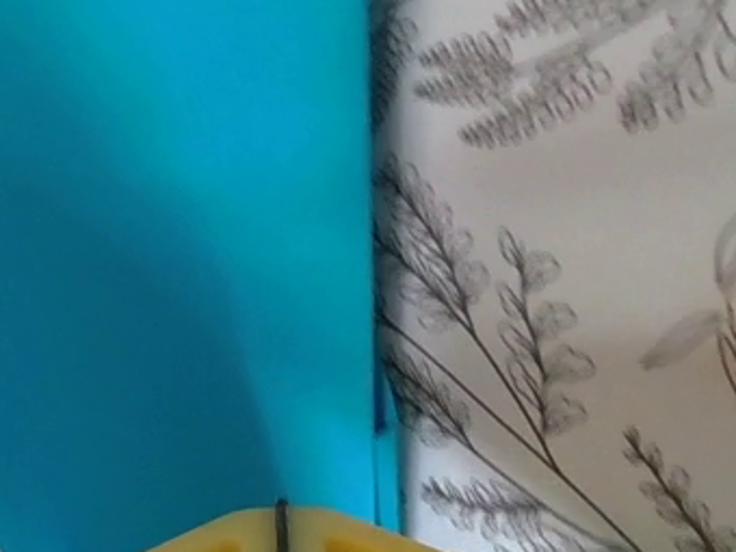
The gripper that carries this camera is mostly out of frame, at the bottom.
Operator: Estimate the left/right move needed to align the gripper with the creased bright cyan-blue paper sheet located at 72,159.
[A] 3.2 centimeters right
[B] 3.2 centimeters left
Robot: B
Operator: Is the creased bright cyan-blue paper sheet located at 72,159 higher or lower than the gripper's aim point in the wrist camera, and by what distance?
[A] 2.6 centimeters down
[B] 2.6 centimeters up
Robot: B
Operator: Give the along-axis distance from the fingertip plane to the creased bright cyan-blue paper sheet located at 72,159.
[A] 1.3 centimeters
[B] 2.6 centimeters
[C] 5.3 centimeters
Robot: C
